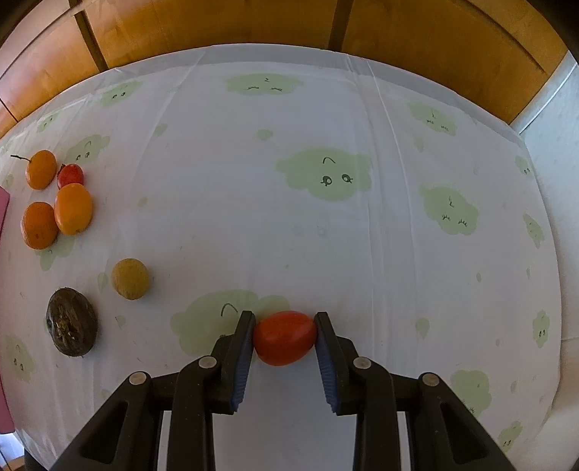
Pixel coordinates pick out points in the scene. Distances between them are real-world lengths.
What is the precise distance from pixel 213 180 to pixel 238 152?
0.028 metres

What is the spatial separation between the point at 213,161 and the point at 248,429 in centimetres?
17.1

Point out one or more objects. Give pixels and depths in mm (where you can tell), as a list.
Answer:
- dark wrinkled fruit (71, 322)
- small tan fruit (130, 279): 104 mm
- red tomato (285, 338): 99 mm

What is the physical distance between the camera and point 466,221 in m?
0.156

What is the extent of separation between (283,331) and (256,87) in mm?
204

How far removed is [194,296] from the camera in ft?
0.391

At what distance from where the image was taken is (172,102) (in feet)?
0.572

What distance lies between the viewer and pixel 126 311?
0.111 m

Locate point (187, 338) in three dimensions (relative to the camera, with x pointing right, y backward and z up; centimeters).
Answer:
(-5.6, -11.0, -5.6)

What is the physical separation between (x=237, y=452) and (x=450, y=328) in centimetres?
15.9

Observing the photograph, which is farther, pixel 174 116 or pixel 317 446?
pixel 174 116

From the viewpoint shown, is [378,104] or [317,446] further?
[378,104]

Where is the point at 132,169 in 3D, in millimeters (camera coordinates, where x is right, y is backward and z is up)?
(-121, -146, 54)

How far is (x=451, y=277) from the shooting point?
13.7cm

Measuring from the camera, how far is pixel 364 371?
0.068 metres

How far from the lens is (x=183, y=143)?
0.512 feet

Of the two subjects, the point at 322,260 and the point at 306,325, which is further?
the point at 322,260

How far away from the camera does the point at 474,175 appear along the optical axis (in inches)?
7.02
